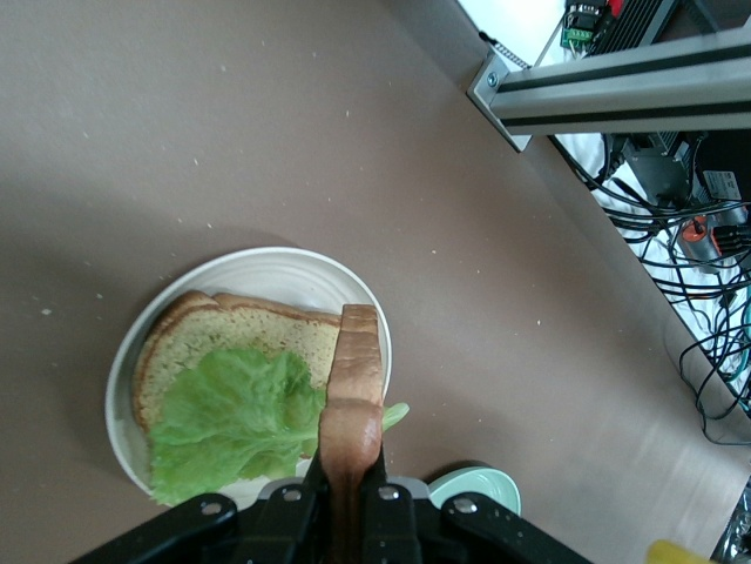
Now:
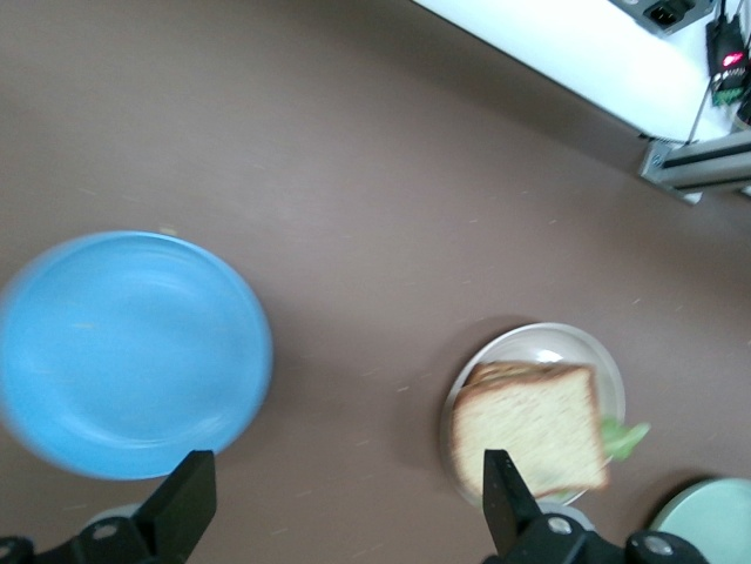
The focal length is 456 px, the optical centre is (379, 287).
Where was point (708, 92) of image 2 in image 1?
[560, 24]
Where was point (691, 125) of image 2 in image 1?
[537, 56]
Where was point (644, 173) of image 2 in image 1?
[475, 90]
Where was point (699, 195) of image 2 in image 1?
[527, 140]
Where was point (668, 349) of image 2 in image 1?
[455, 317]
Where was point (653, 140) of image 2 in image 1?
[493, 48]
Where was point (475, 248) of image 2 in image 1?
[221, 114]
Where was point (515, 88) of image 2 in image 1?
out of view
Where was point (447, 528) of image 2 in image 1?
[111, 526]
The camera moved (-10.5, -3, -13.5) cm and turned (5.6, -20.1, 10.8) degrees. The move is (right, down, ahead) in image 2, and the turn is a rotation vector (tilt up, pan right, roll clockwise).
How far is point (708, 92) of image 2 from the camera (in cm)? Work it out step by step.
In image 1: (560, 24)
Lens distortion: small
Corrected for the turn = (560, 24) rotated by (-5.6, 20.1, -10.8) degrees = (702, -15)
Disparity in y = -15 - 92 = -107 px
Pixels from centre = -15 - 287 = -302 px
Depth = (focal length * move down - pixels from centre * move ahead) / disparity = (456 * (-3) - (-302) * (-13.5)) / (-107) = (-1368 - 4077) / (-107) = -5445 / (-107) = 50.9 cm
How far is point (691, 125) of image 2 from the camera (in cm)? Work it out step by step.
In image 1: (537, 56)
Lens distortion: small
Corrected for the turn = (537, 56) rotated by (-5.6, 20.1, -10.8) degrees = (681, 28)
Disparity in y = 28 - 125 = -97 px
Pixels from centre = 28 - 287 = -259 px
Depth = (focal length * move down - pixels from centre * move ahead) / disparity = (456 * (-3) - (-259) * (-13.5)) / (-97) = (-1368 - 3496.5) / (-97) = -4864.5 / (-97) = 50.1 cm
